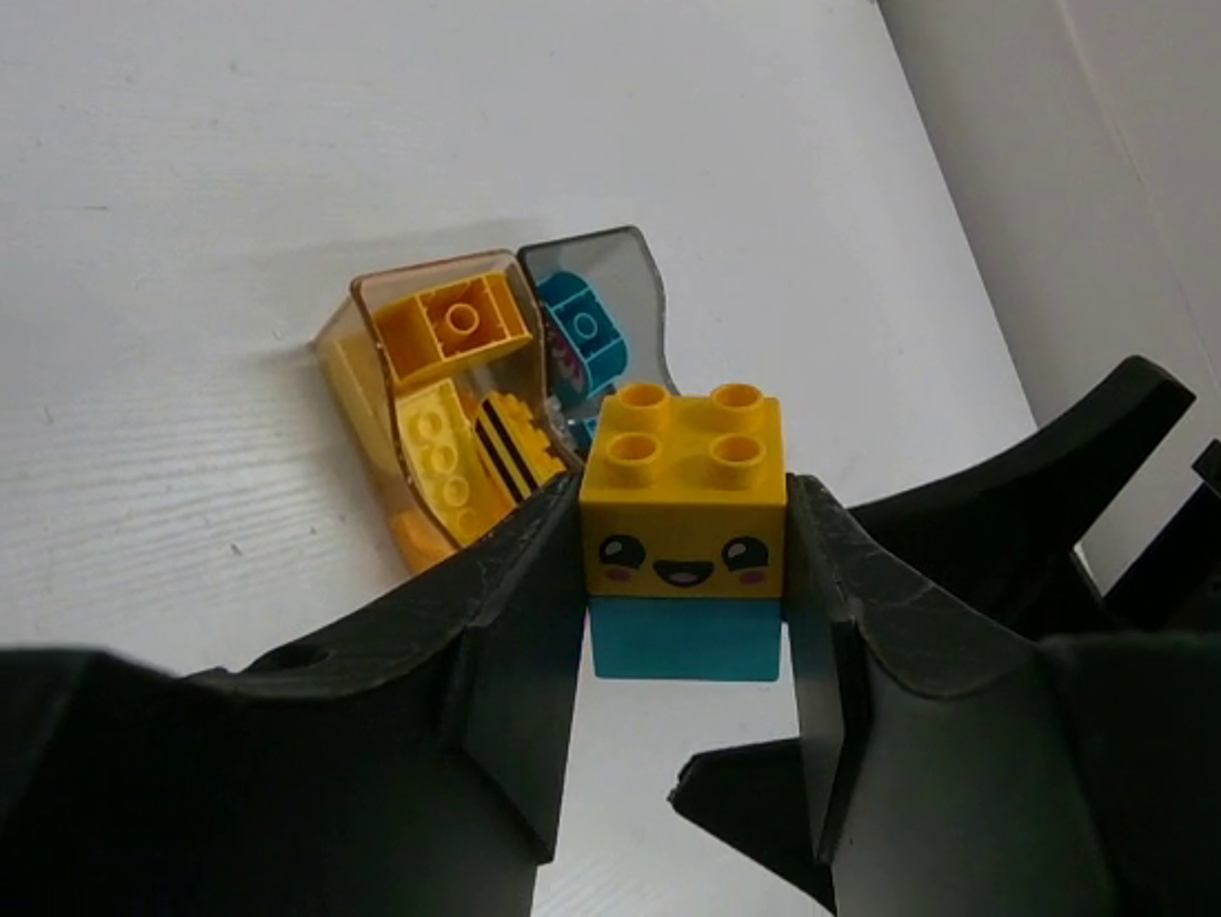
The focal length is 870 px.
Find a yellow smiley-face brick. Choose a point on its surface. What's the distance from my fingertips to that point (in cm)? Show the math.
Where the fingertips would meet: at (682, 491), depth ≈ 14.9 cm
Yellow smiley-face brick: at (682, 482), depth ≈ 13.3 cm
Ahead = object depth - fingertip depth = 13.3 - 14.9 = -1.6 cm
Right of the fingertips ≈ 0.1 cm
Down from the fingertips ≈ -0.3 cm
Straight-line distance = √(ahead² + right² + down²) = √((-1.6)² + 0.1² + (-0.3)²) = 1.6 cm
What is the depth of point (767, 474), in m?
0.137
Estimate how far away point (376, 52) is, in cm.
45.3
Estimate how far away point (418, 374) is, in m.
0.360
